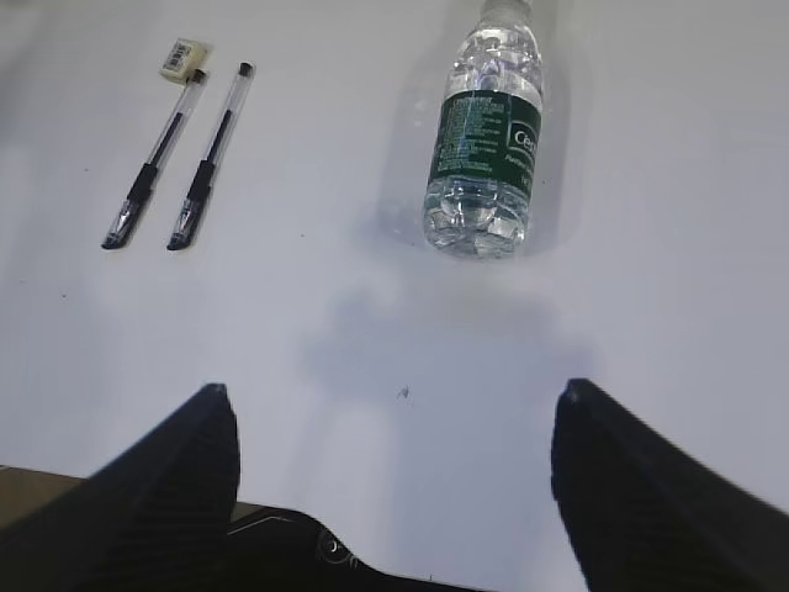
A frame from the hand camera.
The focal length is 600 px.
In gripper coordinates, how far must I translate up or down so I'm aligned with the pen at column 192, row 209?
6.2 cm down
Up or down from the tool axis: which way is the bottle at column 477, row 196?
down
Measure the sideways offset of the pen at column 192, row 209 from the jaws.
13.3 cm left
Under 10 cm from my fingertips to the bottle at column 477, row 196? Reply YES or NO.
NO
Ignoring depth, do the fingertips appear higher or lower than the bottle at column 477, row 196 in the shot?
lower
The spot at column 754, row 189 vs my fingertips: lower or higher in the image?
higher
